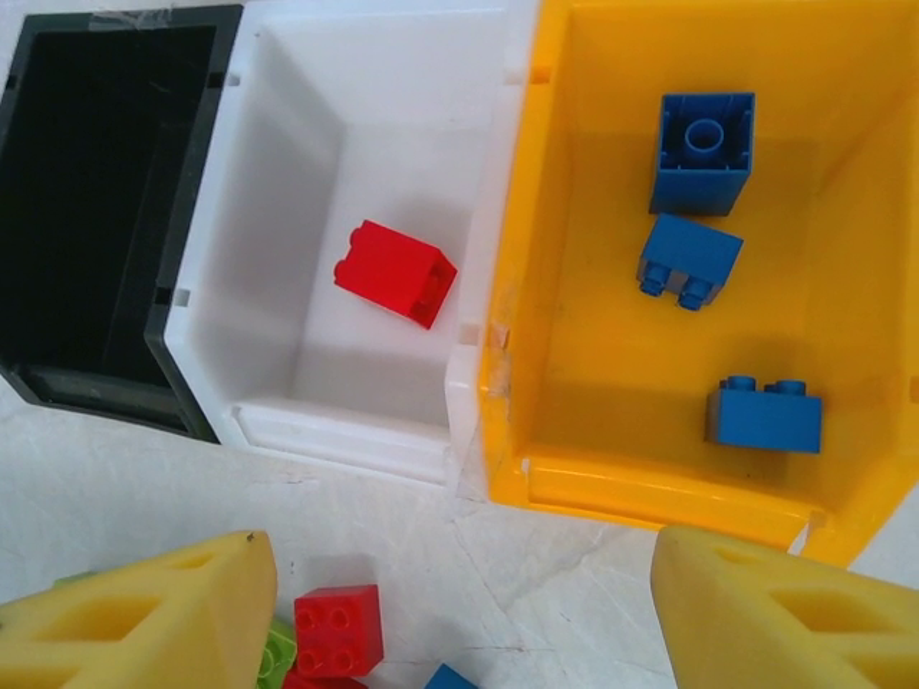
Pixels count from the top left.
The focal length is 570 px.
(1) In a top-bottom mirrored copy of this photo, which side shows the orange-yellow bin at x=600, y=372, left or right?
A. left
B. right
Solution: B
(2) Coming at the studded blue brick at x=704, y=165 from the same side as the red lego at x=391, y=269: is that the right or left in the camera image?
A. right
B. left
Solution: B
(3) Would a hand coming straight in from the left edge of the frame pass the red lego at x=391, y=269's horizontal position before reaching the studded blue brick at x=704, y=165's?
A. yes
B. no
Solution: A
